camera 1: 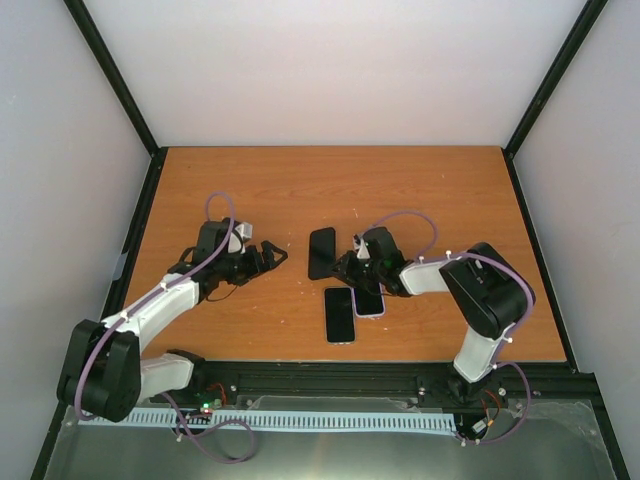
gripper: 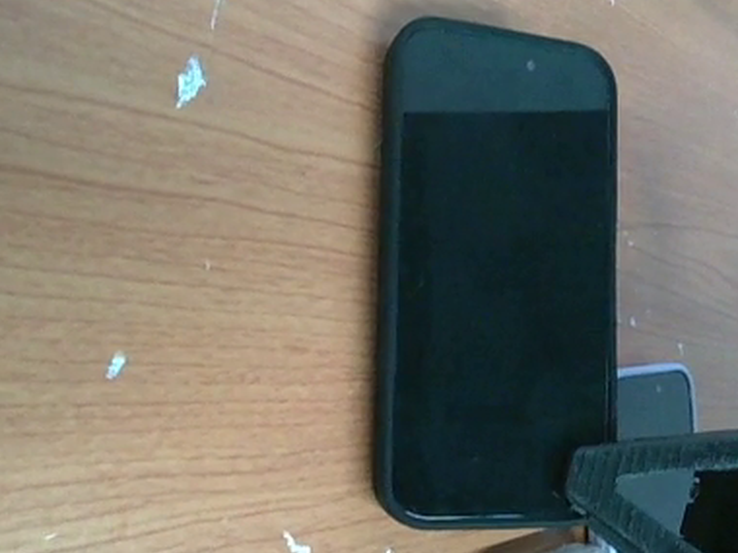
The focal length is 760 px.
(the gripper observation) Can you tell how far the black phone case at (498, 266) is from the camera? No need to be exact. Approx. 0.23 m.
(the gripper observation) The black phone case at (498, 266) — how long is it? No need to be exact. Approx. 0.16 m.
